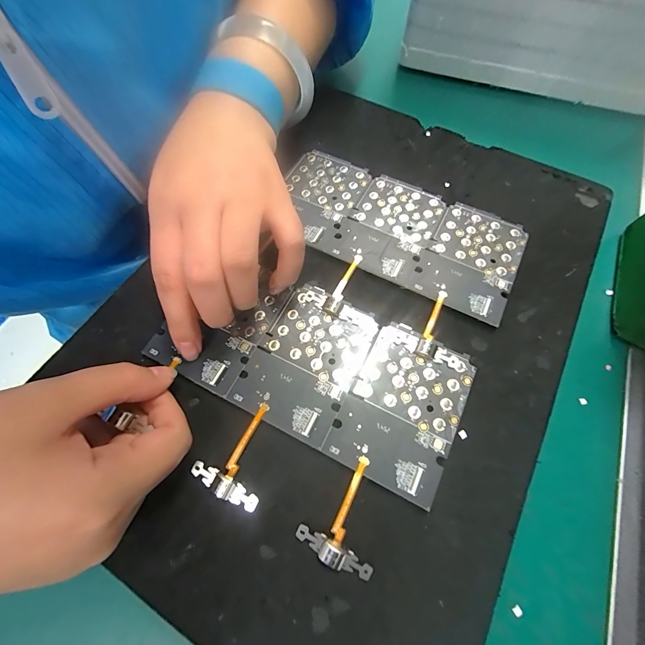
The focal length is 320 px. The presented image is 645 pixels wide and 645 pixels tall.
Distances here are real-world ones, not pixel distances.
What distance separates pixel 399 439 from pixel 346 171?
0.187m

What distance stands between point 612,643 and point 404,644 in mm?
89

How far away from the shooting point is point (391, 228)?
0.703ft

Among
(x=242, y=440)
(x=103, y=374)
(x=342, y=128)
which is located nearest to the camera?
(x=103, y=374)

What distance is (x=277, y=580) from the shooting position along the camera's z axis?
13.9 cm

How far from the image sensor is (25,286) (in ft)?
0.620

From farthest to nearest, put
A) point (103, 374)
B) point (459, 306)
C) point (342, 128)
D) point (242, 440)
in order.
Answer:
point (342, 128) → point (459, 306) → point (242, 440) → point (103, 374)

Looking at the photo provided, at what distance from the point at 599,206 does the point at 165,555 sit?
33.7 cm

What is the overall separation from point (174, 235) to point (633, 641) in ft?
0.876

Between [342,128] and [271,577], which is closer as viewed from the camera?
[271,577]

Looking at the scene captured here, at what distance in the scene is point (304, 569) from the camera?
0.140 m

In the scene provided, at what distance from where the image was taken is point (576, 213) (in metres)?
0.226

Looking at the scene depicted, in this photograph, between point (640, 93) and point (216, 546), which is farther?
point (640, 93)

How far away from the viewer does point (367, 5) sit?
222 millimetres

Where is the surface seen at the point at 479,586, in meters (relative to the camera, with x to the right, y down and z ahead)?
(0.068, 0.113, 0.138)

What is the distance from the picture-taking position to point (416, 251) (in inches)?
8.12

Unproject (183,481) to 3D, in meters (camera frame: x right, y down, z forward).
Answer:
(-0.067, 0.076, 0.155)

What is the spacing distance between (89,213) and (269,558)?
0.202m

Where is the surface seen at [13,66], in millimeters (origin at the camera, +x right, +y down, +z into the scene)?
(-110, -91, 115)

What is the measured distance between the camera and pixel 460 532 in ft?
0.477

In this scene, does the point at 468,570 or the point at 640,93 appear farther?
the point at 640,93

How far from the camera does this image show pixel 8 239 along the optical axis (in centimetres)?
17.3

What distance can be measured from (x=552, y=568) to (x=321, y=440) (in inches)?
4.67
